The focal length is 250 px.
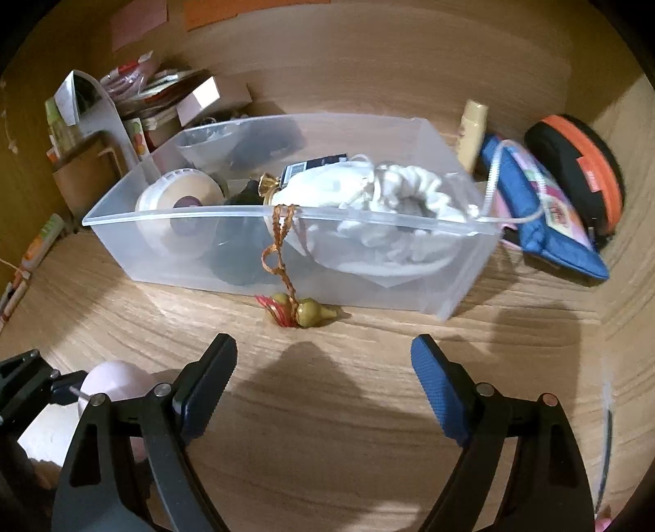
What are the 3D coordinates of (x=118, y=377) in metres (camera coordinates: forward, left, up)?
(0.090, 0.106, -0.054)

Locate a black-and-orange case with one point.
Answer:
(581,163)

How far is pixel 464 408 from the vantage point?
61 mm

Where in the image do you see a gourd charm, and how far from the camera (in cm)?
(311, 313), 14.2 cm

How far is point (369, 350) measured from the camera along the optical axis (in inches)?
5.52

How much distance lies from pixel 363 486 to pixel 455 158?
0.623ft

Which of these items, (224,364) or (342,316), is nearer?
(224,364)

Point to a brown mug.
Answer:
[82, 180]

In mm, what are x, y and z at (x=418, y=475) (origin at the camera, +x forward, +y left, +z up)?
(90, -48, -103)

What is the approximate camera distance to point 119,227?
4.71 inches

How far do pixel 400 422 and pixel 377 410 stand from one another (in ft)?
0.048

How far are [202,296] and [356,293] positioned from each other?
0.355 feet

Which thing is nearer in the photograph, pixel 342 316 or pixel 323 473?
pixel 323 473

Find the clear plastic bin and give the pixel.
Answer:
(172, 213)

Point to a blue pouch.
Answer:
[548,215]

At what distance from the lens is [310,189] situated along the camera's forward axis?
0.372 feet

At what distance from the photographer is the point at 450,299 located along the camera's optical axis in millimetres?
133

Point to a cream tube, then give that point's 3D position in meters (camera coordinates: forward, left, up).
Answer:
(473, 127), at (0.206, -0.163, 0.158)

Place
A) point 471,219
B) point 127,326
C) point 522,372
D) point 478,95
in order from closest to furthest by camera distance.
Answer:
1. point 471,219
2. point 522,372
3. point 127,326
4. point 478,95

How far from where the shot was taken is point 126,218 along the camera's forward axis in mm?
112

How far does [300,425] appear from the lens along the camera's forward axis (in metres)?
0.113

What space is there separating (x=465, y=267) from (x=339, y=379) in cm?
8.8

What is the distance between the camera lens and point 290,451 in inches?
4.06
